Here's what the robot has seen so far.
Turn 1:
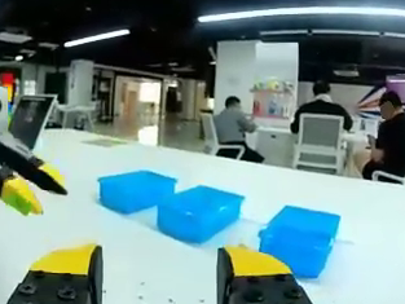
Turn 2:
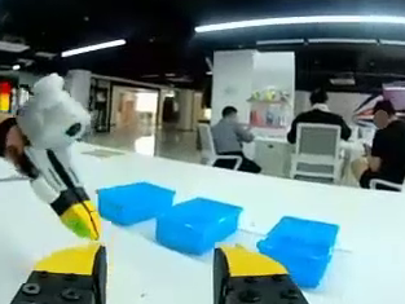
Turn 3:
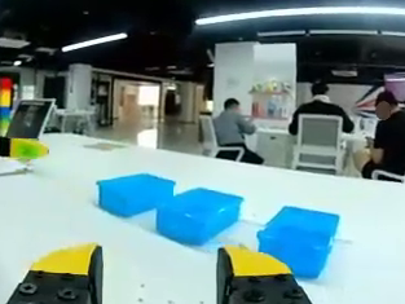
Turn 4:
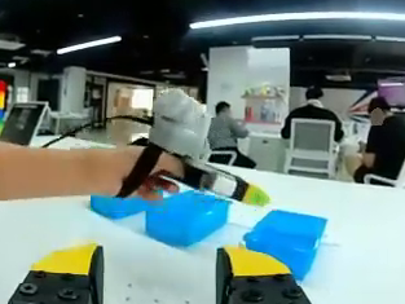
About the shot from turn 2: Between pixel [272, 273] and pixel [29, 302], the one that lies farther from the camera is pixel [272, 273].
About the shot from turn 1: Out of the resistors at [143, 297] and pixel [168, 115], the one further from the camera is pixel [168, 115].
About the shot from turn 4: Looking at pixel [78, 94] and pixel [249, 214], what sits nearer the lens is pixel [249, 214].
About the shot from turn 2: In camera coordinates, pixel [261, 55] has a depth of 4.24 meters.
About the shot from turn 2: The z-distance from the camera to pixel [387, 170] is 1.79 meters.
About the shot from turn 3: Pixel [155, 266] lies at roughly 0.39 meters from the camera.
